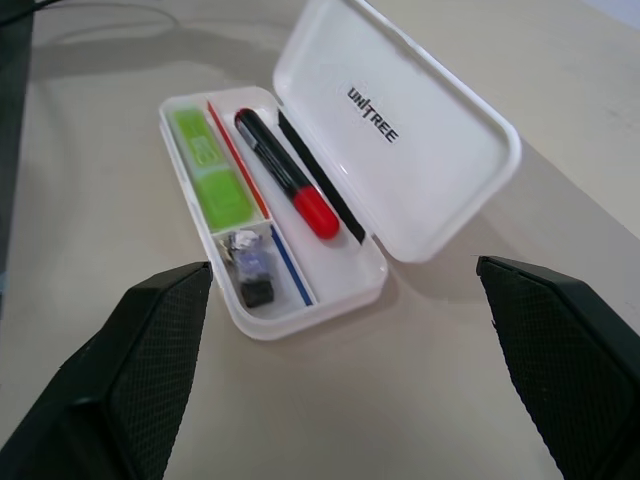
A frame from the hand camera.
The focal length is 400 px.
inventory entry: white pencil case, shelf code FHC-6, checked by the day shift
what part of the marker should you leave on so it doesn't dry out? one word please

cap

How far apart, point to point, are the spot at pixel (495,287) and the spot at pixel (615,143), in m?

Around 0.405 meters

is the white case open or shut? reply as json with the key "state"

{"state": "open"}

Is the separation between the spot at pixel (495,287) and the camera under 0.049 meters? Return a boolean.

False

Which is nearer in depth, the spot at pixel (132,455) or the green highlighter at (205,166)?

The spot at pixel (132,455)

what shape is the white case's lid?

it's a rectangle with rounded corners.

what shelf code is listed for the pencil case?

shelf code FHC-6

How far is the green highlighter at (205,166) away from the spot at pixel (583,440), in m?

Around 0.244 meters

